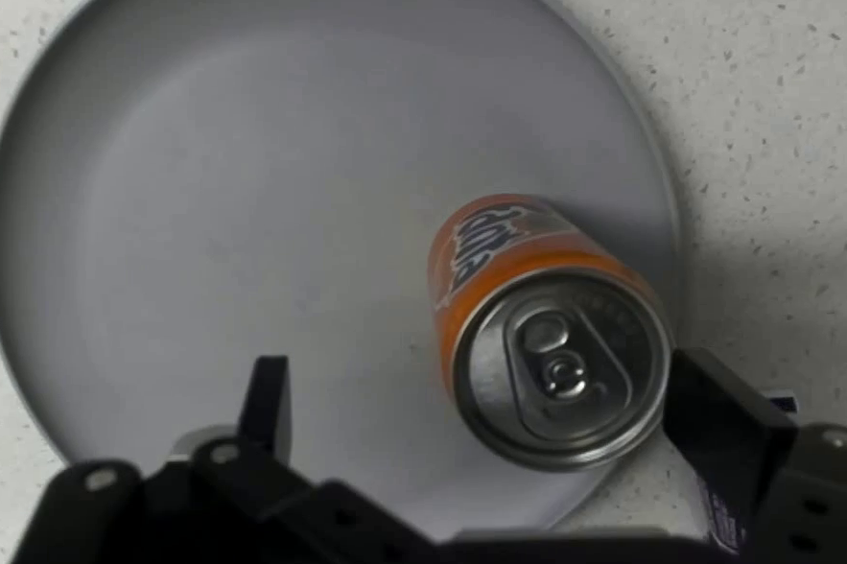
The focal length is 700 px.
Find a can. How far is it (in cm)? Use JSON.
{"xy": [555, 339], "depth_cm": 16.7}
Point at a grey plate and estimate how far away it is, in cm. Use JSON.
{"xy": [270, 108], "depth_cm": 25.9}
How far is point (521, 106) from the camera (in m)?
0.249
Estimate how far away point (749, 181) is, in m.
0.252
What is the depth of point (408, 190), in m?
0.263
